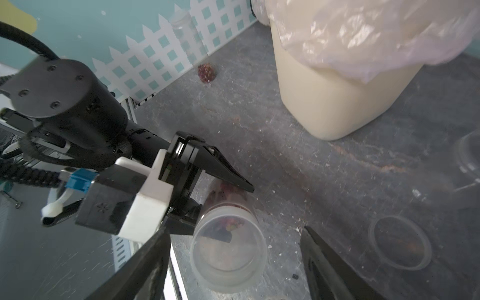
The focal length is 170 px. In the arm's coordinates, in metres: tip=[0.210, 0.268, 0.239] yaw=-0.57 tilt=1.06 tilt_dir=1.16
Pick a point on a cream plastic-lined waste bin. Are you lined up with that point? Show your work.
Cream plastic-lined waste bin: at (338, 90)
Spot straight below the gripper: (248, 245)
Error right in the image ≈ 0.116 m
Error up in the image ≈ 0.171 m
Image right, in the arm's axes = (cos(yaw), sin(yaw)) = (cos(-0.57), sin(-0.57)) = (0.842, -0.540)
Image up, in the arm's axes = (-sin(yaw), cos(yaw)) = (0.540, 0.842)
Move = error right × image right + error up × image up = 0.116 × (0.842, -0.540) + 0.171 × (0.540, 0.842) = (0.190, 0.081) m
Goal = tip + move = (0.210, 0.268) + (0.190, 0.081) = (0.400, 0.349) m
Length of the move = √(0.190² + 0.081²) = 0.207 m
Lined up (within 0.02 m)? 0.207 ≥ 0.02, so no
